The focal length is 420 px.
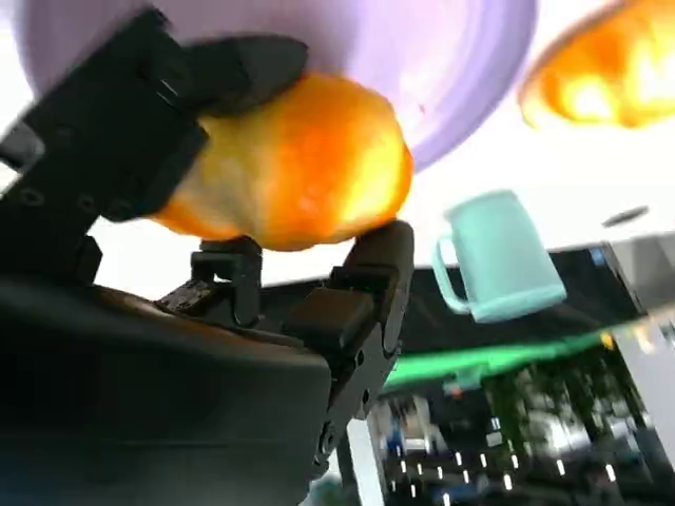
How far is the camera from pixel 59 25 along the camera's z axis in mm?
134

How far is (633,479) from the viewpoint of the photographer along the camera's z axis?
378.9cm

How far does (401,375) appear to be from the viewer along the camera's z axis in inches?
36.86

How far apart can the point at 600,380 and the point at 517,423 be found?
813 mm

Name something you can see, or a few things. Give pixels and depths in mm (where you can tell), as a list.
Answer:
- mug [496,258]: 340 mm
- plate [443,54]: 188 mm
- roll [290,170]

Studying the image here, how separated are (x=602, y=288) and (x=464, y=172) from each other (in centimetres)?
74.6

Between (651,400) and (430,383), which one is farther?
(651,400)

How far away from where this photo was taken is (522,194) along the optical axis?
14.68 inches

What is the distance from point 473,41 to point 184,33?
0.397ft

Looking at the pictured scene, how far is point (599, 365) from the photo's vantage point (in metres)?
3.52

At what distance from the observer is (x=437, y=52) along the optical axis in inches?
7.35

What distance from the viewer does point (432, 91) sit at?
20.8 cm

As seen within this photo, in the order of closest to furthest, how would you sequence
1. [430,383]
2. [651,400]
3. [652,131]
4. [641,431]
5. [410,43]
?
1. [410,43]
2. [652,131]
3. [430,383]
4. [651,400]
5. [641,431]

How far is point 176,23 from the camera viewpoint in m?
0.15

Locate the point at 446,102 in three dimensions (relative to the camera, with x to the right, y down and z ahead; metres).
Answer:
(0.056, -0.080, 0.212)

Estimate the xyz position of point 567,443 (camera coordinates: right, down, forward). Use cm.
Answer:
(211.6, 172.1, 376.6)

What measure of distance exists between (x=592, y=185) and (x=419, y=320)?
19.26 inches

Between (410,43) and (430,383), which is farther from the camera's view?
(430,383)
